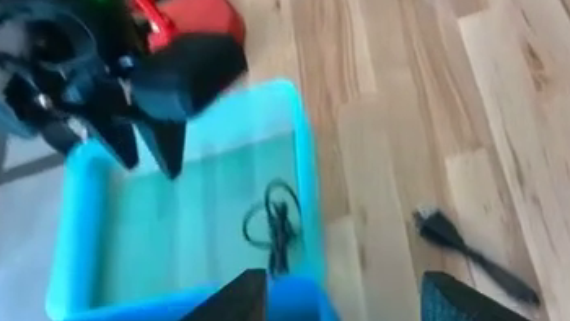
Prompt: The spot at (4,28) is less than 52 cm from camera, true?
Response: Yep

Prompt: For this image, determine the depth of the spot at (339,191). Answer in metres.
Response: Around 0.487 m

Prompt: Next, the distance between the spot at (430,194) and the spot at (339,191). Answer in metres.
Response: Around 0.084 m

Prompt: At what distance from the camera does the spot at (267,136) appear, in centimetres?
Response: Around 54.9 cm

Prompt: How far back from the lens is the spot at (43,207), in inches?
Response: Around 81.0 in

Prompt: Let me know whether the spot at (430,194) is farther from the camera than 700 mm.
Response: Nope

